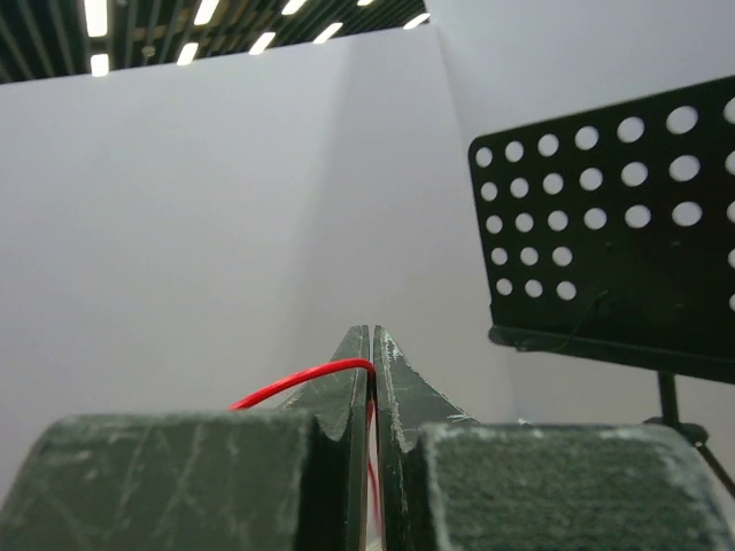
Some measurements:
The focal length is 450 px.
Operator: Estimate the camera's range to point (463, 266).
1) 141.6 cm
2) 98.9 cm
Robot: 2
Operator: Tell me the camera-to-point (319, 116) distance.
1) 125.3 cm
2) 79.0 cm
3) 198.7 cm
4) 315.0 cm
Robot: 2
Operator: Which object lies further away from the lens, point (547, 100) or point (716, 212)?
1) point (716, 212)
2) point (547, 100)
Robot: 2
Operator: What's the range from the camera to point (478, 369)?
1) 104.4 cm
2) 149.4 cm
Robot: 1
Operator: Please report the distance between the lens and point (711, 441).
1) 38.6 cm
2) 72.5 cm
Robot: 2
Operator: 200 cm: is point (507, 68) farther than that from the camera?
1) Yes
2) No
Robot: 2
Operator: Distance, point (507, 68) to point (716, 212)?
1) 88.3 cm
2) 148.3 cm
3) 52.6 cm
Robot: 3
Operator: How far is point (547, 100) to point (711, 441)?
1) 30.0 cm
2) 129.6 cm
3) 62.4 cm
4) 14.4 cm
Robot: 3
